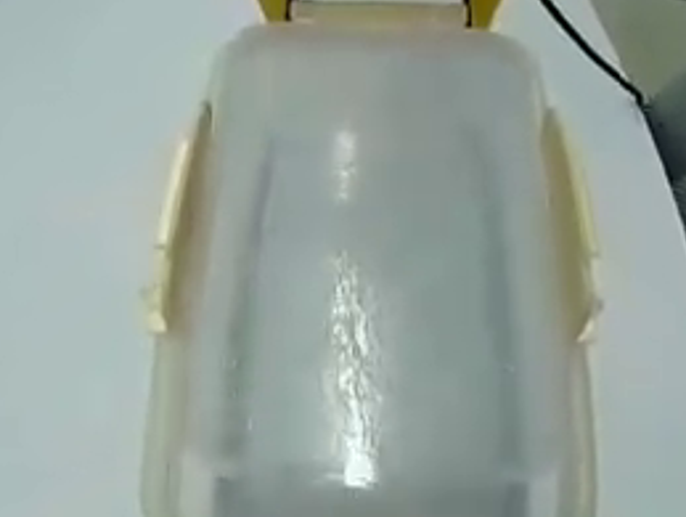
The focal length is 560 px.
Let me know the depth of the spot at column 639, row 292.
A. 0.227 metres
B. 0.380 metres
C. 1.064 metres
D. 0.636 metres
A

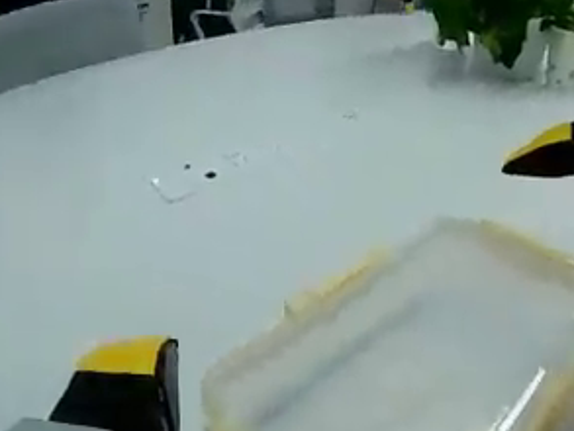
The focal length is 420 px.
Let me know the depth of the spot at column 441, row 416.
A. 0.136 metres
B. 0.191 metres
B

